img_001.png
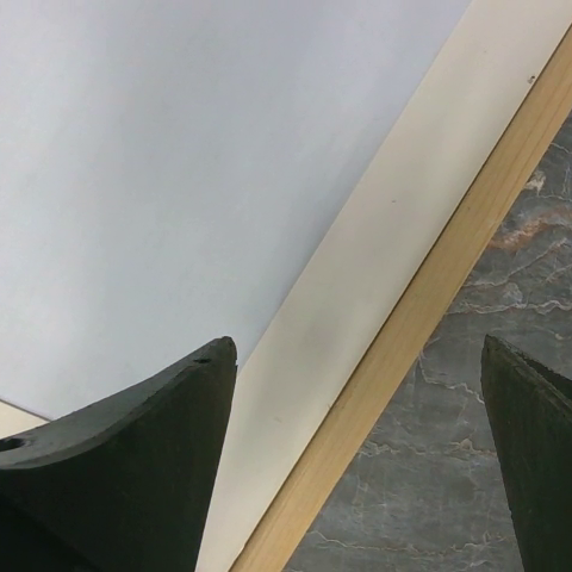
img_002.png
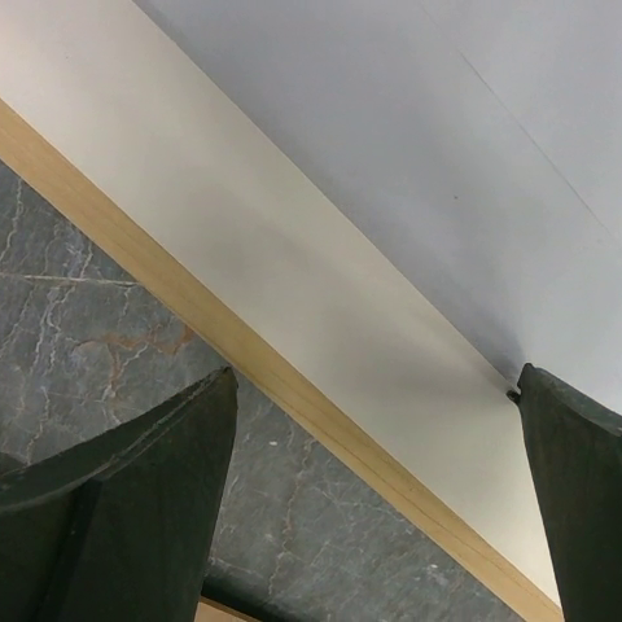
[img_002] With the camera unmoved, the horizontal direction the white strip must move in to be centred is right.
